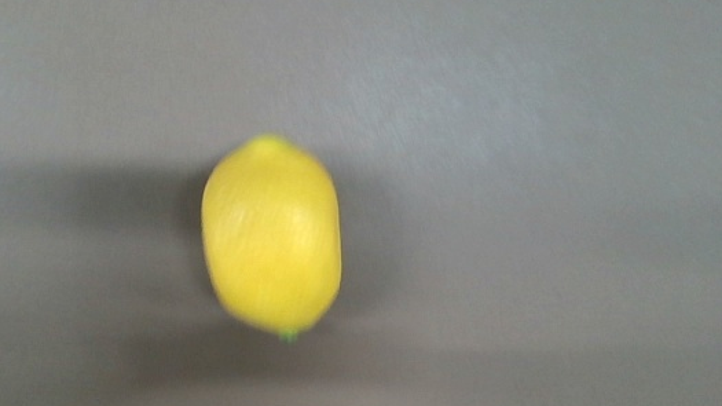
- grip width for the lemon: 5.6 cm.
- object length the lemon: 8.2 cm.
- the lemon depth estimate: 20.3 cm.
